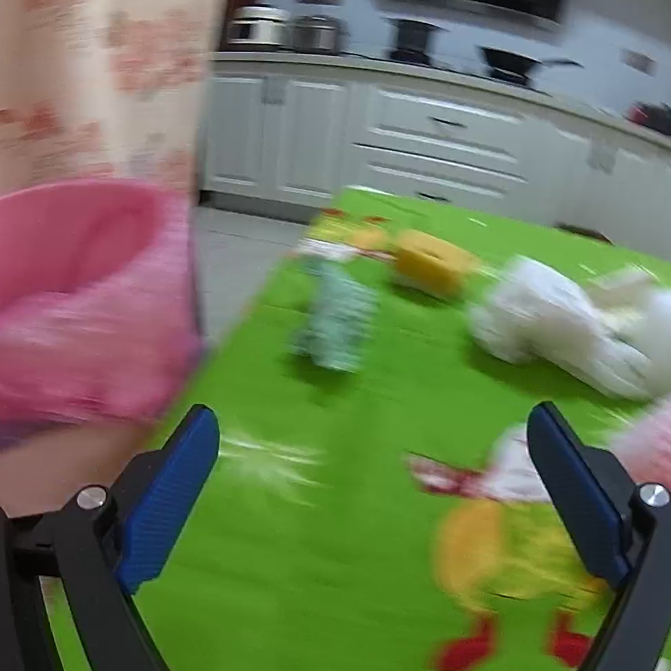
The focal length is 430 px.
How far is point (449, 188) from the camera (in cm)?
172.6
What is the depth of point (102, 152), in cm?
40.4
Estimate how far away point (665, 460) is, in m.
0.14
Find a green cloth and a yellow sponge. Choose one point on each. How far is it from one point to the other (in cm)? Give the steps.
Green cloth: pixel (300, 613), depth ≈ 13.2 cm
Yellow sponge: pixel (431, 263), depth ≈ 33.0 cm
Offset in the image plane ≈ 16.7 cm
Depth offset = 33.0 − 13.2 = 19.8 cm
Distance = √(offset in the image plane² + depth offset²) = √(16.7² + 19.8²) = 25.9 cm
